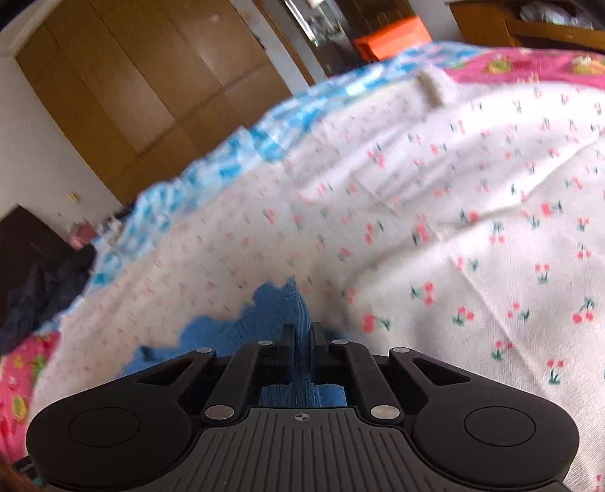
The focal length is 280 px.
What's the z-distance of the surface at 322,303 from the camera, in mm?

212

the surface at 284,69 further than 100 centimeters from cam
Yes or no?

Yes

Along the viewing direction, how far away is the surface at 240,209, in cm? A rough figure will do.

35

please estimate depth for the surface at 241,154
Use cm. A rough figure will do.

67

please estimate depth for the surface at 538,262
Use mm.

123

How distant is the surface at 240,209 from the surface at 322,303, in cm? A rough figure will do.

19

